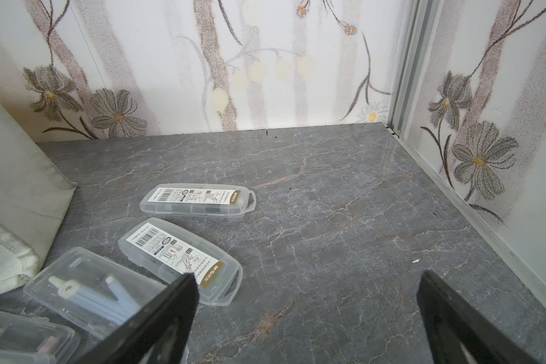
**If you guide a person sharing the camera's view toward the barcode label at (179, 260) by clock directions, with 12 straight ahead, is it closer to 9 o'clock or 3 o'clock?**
9 o'clock.

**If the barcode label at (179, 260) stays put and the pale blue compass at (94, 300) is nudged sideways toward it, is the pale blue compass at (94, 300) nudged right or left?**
Right.

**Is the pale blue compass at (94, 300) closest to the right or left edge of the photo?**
Left.

